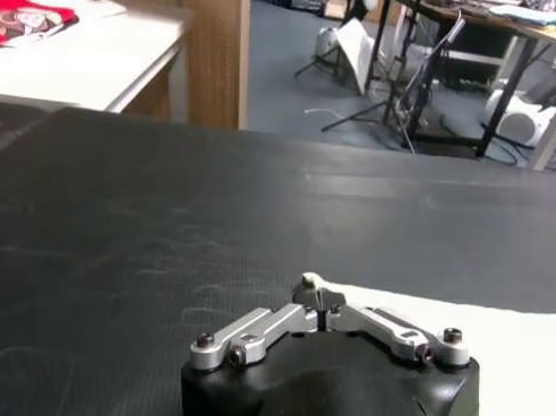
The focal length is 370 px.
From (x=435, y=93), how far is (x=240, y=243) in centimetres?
339.7

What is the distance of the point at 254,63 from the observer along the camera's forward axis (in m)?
3.23

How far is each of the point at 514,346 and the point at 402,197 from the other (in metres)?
0.15

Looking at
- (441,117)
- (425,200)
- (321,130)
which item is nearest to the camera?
(425,200)

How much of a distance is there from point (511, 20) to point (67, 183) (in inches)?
71.07

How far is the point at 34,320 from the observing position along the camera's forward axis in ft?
0.64

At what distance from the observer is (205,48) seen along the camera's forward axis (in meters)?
0.89

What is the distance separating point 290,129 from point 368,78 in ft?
3.64

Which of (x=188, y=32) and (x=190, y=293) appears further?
(x=188, y=32)

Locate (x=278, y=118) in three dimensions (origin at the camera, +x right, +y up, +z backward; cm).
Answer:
(0.4, 56.9, -236.5)

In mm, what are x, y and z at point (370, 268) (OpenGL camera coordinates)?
(63, -41, -247)

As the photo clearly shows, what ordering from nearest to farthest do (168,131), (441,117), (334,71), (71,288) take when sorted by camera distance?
(71,288) < (168,131) < (441,117) < (334,71)

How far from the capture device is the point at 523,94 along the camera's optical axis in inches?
96.78

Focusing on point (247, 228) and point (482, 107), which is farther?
point (482, 107)

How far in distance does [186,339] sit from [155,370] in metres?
0.02

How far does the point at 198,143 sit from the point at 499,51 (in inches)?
148.26

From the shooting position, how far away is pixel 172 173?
1.020 ft

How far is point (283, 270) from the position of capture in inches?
9.39

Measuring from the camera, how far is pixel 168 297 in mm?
214

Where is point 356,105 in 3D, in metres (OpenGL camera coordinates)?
(0.576, 0.751, -2.700)

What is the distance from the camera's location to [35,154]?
1.022 feet

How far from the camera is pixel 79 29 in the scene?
610mm

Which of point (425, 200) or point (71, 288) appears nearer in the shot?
point (71, 288)
